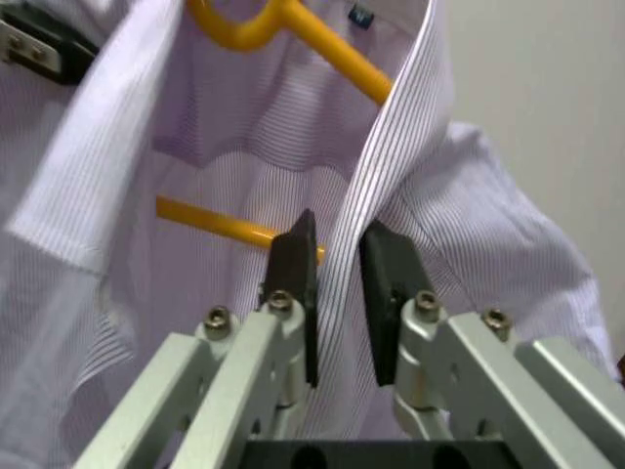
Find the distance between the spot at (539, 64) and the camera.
49.3 cm
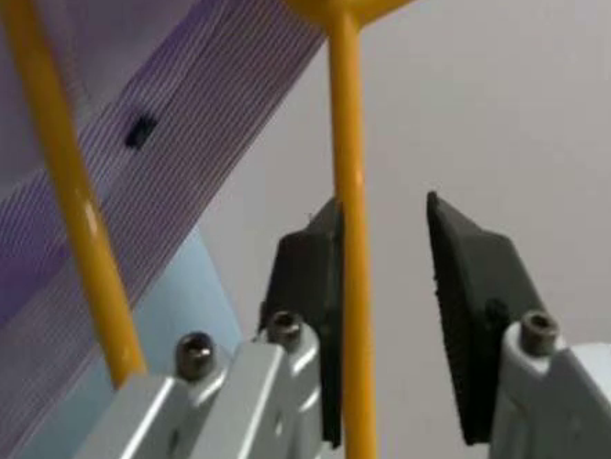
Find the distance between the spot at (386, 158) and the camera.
60.4 cm
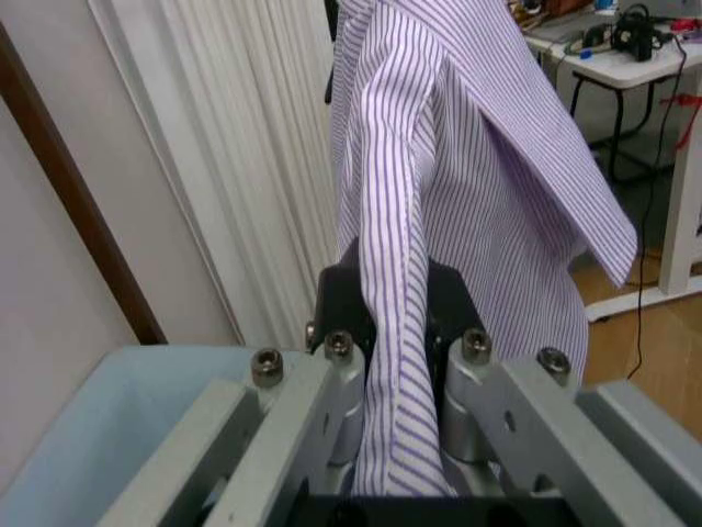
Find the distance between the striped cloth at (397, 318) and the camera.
10.1 cm
